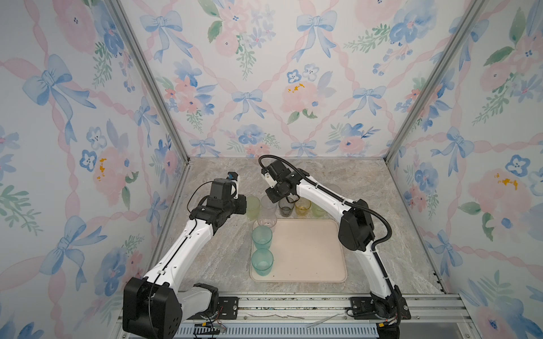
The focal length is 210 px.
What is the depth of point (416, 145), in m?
1.057
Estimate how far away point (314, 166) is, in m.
1.221
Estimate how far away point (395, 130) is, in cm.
113.8
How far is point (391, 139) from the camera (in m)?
1.187
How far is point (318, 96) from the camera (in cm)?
100.2
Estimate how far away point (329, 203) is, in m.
0.613
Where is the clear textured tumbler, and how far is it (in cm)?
(268, 218), 95.6 cm
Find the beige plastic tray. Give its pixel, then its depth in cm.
(311, 251), 89.0 cm
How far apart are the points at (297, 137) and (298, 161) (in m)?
0.142
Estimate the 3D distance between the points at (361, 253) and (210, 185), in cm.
80.7
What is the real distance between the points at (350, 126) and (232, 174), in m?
0.730
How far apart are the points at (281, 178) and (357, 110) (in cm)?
60.4
